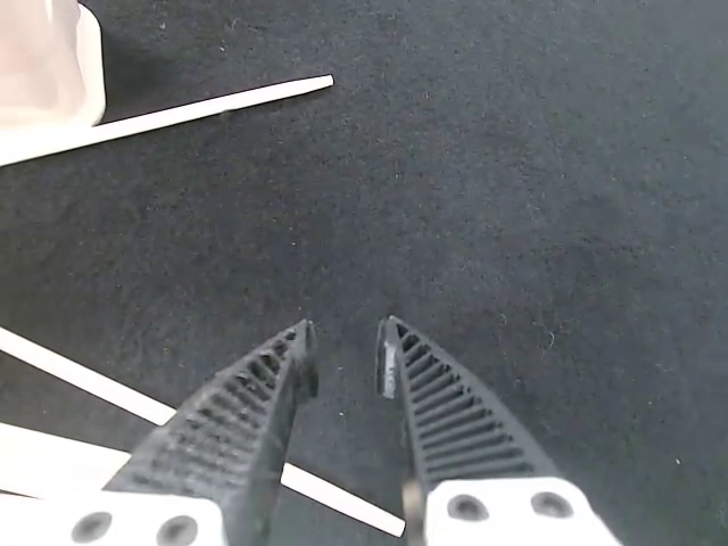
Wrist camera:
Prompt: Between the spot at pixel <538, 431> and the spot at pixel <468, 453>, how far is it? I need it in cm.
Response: Estimated: 9.8 cm.

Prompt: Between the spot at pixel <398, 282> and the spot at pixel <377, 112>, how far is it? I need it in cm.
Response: Estimated: 7.5 cm.

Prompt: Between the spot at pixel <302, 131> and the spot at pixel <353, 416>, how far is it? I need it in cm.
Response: Estimated: 11.3 cm.

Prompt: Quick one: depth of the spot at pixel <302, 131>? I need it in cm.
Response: About 20.9 cm.

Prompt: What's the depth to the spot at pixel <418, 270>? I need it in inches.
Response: Approximately 7.6 in.

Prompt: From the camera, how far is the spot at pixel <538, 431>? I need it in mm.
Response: Depth: 176 mm.

